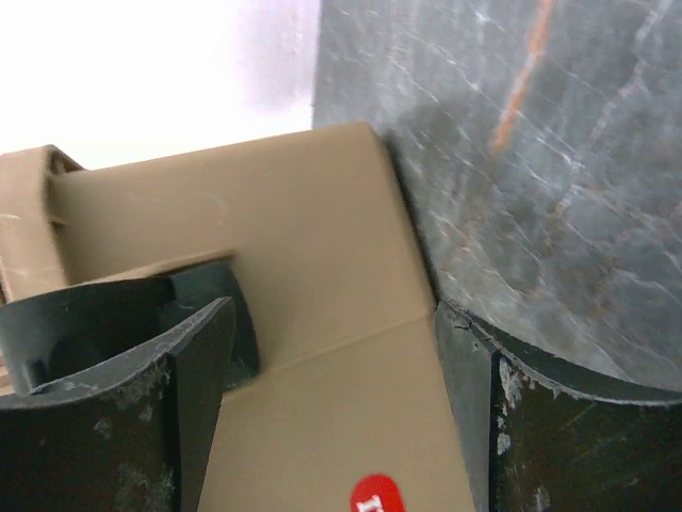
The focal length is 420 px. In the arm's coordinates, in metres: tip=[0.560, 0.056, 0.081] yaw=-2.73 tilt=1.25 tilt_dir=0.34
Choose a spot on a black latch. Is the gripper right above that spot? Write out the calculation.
Black latch: pixel (218, 304)
Where the gripper would land: (492, 262)
Offset right in the image ≈ -0.005 m
Offset up in the image ≈ 0.012 m, after correcting for the viewing angle (in raw pixels, the point is below the landing spot)
Image right, in the arm's axes = (cos(yaw), sin(yaw)) = (cos(-2.73), sin(-2.73)) = (-0.916, -0.400)
Image up, in the arm's axes = (-sin(yaw), cos(yaw)) = (0.400, -0.916)
Move = offset right × image right + offset up × image up = -0.005 × (-0.916, -0.400) + 0.012 × (0.400, -0.916) = (0.009, -0.009) m
New position = tip + move = (0.560, 0.056) + (0.009, -0.009) = (0.569, 0.047) m
Distance to move = √(0.009² + (-0.009)²) = 0.013 m
Lined up (within 0.02 m)? 0.013 < 0.02, so yes
